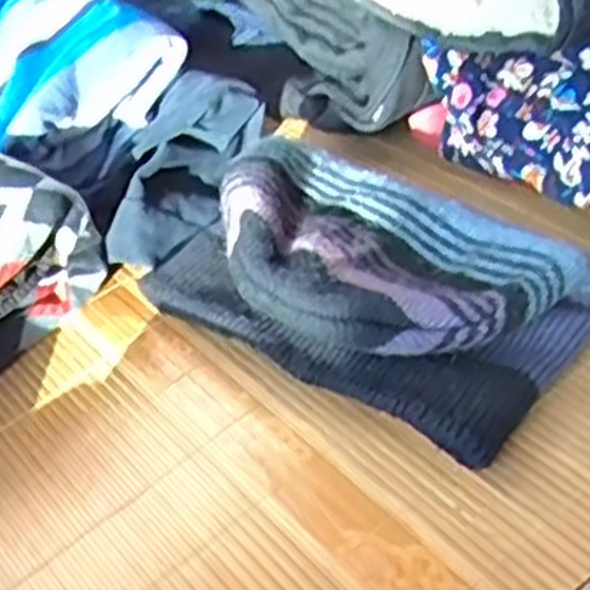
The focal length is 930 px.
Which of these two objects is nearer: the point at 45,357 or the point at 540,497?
the point at 540,497

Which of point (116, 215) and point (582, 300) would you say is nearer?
point (582, 300)

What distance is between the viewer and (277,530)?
1.362 feet

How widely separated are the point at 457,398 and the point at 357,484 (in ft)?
0.202

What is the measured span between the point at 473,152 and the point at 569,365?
0.154m

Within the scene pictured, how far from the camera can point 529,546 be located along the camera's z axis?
38.3 cm

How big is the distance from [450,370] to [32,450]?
0.727ft

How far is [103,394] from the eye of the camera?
0.506 meters

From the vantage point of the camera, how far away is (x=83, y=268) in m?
0.560

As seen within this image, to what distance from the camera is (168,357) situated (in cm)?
51.9

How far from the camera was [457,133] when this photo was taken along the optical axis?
552 millimetres

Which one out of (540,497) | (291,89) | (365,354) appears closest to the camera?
(540,497)

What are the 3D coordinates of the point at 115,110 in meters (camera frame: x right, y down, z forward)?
(-0.114, -0.115, 0.613)

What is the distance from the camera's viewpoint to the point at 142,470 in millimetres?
459

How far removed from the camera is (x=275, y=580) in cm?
39.9

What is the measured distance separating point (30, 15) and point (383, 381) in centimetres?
36.8

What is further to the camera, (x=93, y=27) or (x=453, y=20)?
(x=93, y=27)

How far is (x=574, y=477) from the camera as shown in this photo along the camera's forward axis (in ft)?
1.339

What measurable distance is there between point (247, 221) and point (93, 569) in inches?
7.34

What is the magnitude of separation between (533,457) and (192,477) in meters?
0.162

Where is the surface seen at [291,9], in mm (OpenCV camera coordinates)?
(-2, -188, 643)

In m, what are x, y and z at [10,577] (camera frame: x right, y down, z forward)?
(-0.132, 0.131, 0.426)

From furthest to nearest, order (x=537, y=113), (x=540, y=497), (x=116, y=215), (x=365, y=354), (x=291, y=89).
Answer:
1. (x=291, y=89)
2. (x=116, y=215)
3. (x=537, y=113)
4. (x=365, y=354)
5. (x=540, y=497)
